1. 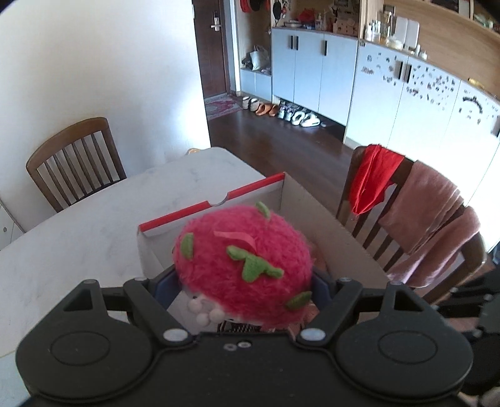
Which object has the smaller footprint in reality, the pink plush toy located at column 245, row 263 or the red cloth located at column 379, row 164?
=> the pink plush toy
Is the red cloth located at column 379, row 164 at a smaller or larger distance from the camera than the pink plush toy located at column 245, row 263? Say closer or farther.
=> farther
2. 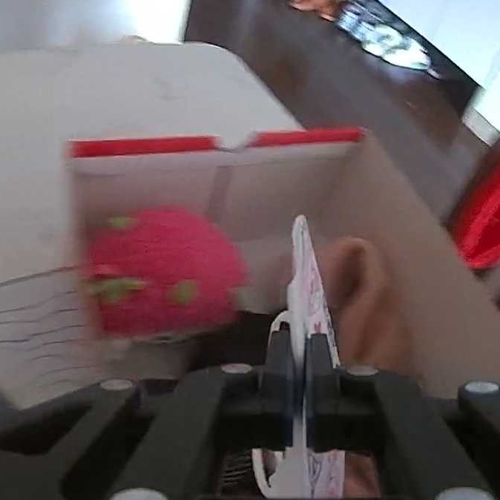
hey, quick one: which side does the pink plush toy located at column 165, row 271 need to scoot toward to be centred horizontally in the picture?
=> right
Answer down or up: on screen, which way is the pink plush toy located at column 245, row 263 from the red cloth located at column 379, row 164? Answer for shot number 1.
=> down
